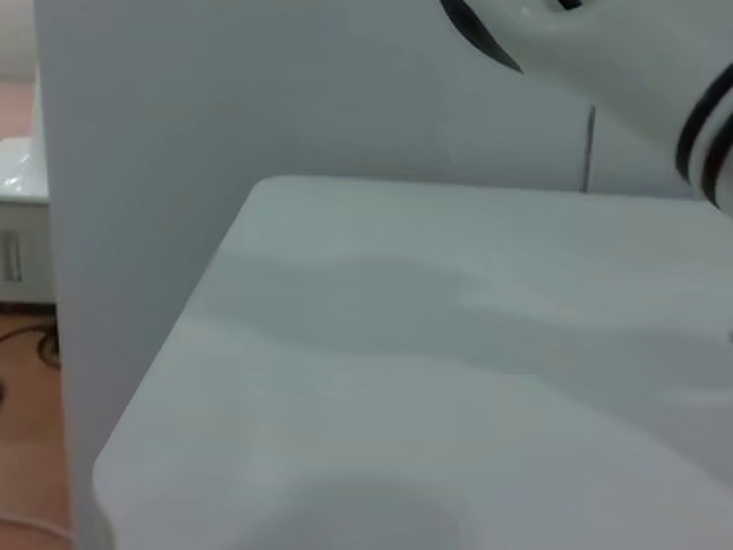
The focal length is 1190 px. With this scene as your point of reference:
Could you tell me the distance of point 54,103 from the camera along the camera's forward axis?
0.830 meters

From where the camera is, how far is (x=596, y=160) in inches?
31.43

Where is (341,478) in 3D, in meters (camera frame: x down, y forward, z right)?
(0.078, 0.463, -0.010)

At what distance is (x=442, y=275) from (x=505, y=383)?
0.124 meters

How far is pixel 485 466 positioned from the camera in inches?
18.74

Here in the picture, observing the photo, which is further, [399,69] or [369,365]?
[399,69]

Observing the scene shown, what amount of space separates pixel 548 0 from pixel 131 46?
441mm

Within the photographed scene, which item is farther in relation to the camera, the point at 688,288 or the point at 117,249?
the point at 117,249

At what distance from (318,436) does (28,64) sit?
3831 millimetres

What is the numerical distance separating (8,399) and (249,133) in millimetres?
1318

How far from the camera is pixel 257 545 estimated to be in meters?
0.421

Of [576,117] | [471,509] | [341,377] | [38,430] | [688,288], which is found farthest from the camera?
[38,430]

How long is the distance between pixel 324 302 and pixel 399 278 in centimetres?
5.2

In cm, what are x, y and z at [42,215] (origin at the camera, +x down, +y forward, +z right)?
(-10.9, 219.5, -59.9)

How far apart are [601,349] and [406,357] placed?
3.78 inches

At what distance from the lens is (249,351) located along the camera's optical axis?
0.556 metres

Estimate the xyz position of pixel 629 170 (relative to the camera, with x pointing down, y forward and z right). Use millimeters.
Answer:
(-70, 798, 175)

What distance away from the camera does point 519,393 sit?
1.752 ft

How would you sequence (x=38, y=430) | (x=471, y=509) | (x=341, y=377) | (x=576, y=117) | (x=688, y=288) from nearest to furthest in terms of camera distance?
(x=471, y=509) → (x=341, y=377) → (x=688, y=288) → (x=576, y=117) → (x=38, y=430)

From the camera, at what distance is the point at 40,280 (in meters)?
2.259

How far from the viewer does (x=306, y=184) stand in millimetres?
781

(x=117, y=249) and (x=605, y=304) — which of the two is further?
(x=117, y=249)

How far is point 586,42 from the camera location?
0.419 meters
